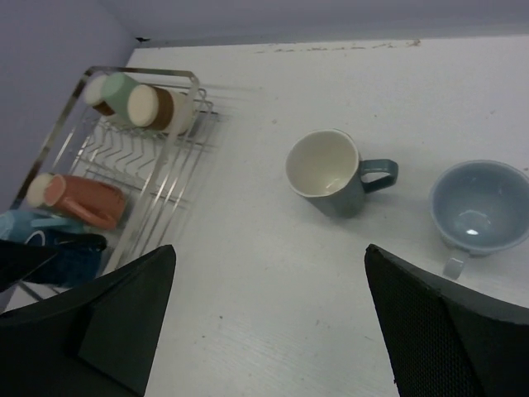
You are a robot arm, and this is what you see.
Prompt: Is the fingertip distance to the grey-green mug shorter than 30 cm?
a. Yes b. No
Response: a

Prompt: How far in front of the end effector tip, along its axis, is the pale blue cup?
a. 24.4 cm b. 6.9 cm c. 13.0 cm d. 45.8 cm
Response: c

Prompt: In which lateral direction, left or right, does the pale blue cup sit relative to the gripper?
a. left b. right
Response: b

